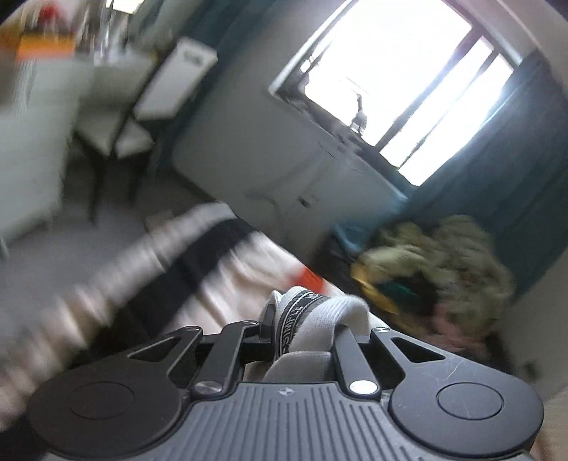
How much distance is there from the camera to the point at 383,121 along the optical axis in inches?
59.34

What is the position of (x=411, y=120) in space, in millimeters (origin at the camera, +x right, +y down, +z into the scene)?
(825, -828, 1448)

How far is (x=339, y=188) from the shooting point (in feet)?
5.23

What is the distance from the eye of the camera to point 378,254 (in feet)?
4.30

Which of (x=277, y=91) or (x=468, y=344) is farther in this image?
(x=277, y=91)

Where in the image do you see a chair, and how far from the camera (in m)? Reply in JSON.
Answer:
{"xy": [117, 131], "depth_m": 0.837}

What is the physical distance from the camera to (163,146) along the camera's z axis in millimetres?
1491

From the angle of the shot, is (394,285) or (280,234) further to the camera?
(280,234)

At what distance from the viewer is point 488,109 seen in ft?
3.81

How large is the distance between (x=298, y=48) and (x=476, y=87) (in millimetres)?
1219

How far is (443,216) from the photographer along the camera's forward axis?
1.46m

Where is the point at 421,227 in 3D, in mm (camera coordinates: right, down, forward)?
(819, -118, 1450)

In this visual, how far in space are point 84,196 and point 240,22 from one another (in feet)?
4.38

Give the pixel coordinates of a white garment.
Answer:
(341,309)

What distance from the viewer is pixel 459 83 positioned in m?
1.23

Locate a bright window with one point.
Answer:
[398, 82]

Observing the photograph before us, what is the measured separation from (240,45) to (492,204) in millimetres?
1917

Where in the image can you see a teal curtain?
(525, 177)

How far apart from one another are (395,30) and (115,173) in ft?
6.61

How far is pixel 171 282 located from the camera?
334 mm

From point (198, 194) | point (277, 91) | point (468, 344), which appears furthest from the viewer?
point (198, 194)
